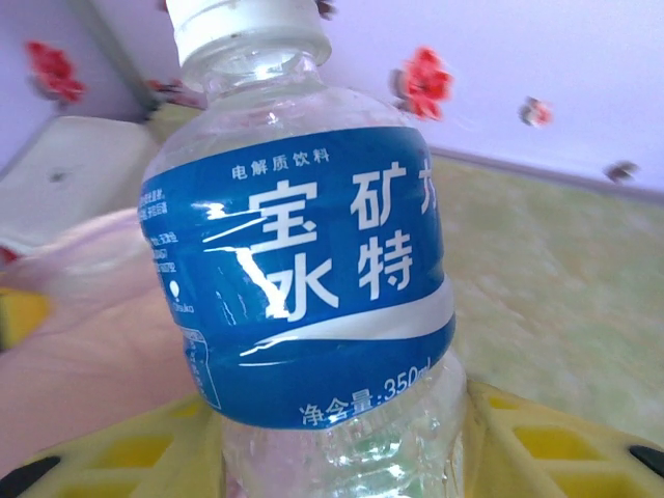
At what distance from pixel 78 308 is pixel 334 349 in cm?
30.5

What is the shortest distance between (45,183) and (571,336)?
0.799m

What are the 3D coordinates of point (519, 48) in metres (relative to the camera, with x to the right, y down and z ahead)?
(0.218, -0.238, 0.473)

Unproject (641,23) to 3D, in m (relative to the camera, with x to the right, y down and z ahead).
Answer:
(0.310, -0.229, 0.405)

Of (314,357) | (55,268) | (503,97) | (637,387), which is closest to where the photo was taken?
(314,357)

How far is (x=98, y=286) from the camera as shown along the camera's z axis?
0.987 feet

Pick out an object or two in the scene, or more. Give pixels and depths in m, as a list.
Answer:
- blue-label bottle [301,280]: 0.061 m

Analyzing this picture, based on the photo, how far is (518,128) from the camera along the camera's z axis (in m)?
0.564

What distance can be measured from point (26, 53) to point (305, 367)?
0.861 meters

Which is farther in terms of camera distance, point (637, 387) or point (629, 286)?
point (629, 286)

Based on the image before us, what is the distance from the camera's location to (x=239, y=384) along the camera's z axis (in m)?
0.065

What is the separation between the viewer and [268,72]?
0.252ft

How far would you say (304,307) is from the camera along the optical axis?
6.2 centimetres

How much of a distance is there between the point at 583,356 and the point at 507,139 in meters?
0.313

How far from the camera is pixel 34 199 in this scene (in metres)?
0.632

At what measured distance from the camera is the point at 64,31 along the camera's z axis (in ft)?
2.312

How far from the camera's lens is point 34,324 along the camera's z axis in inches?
10.54

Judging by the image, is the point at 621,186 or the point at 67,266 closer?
the point at 67,266
